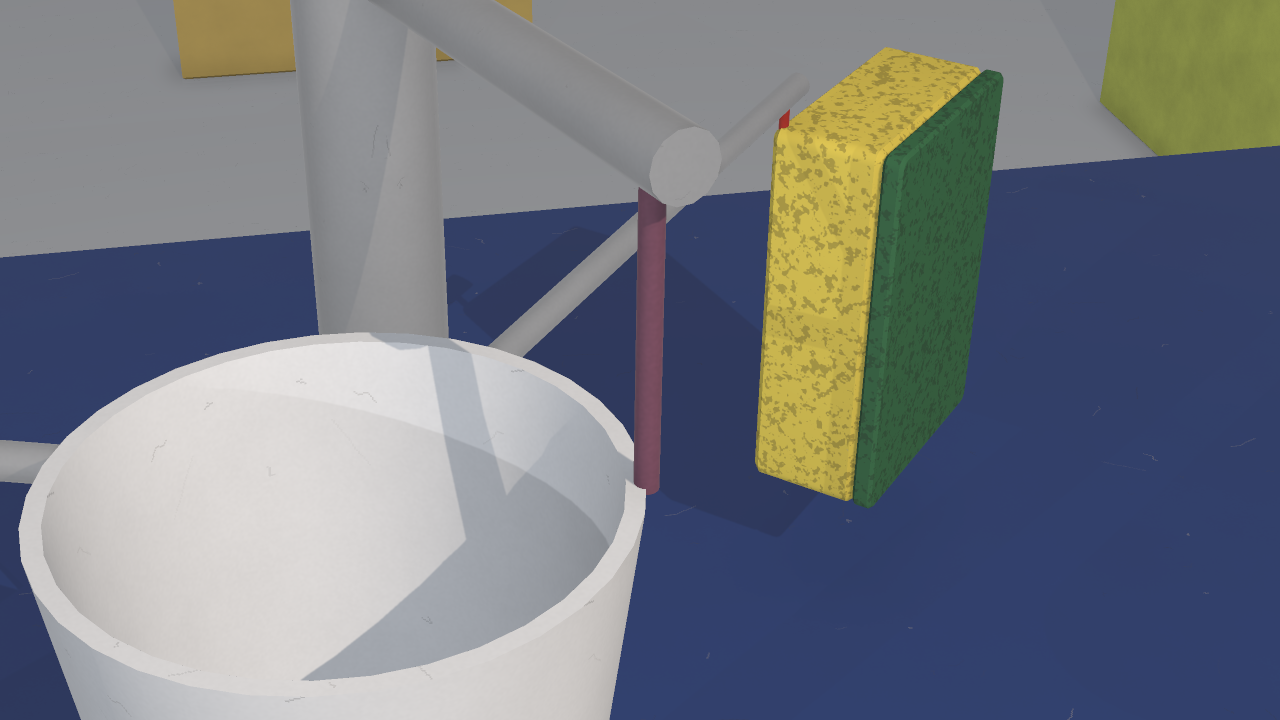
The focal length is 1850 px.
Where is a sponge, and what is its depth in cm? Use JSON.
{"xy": [873, 270], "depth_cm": 50.4}
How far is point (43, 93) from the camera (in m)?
2.62
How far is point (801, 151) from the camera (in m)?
0.50
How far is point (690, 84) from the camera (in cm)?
268.5
